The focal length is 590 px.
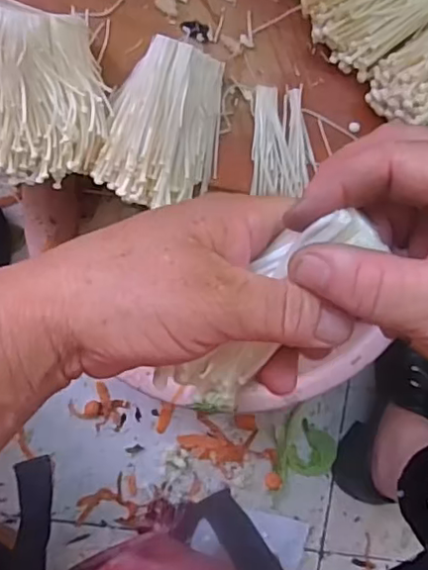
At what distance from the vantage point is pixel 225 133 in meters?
0.45

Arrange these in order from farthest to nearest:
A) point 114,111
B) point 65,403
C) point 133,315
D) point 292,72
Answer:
point 65,403
point 292,72
point 114,111
point 133,315

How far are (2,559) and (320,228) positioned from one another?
0.30m

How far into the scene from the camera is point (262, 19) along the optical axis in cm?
43.5

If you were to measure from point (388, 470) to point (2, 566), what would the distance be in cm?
41.4

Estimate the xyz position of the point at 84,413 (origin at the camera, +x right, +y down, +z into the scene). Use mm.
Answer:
(-156, 154, 728)

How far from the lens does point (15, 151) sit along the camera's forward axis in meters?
0.40

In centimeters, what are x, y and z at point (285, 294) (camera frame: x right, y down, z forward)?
(2.6, 0.3, 21.3)

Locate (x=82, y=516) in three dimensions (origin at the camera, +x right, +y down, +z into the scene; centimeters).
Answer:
(-15.9, 27.9, 73.9)

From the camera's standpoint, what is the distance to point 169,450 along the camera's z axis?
73.7cm

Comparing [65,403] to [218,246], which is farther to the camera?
[65,403]

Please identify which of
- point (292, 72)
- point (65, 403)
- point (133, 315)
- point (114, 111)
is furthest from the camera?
point (65, 403)

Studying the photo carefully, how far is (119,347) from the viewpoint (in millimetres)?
206

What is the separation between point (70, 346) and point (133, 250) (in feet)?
0.14

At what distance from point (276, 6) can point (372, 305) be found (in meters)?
0.32

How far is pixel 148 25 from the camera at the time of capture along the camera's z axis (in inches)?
16.97

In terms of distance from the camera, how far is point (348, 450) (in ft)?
2.48

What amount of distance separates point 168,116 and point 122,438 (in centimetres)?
46.3

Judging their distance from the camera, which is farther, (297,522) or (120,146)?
(297,522)

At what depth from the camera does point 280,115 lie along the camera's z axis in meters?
0.44

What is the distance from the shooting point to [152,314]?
0.20 m

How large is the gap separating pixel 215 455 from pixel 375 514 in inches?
8.63

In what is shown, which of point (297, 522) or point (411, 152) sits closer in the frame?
point (411, 152)
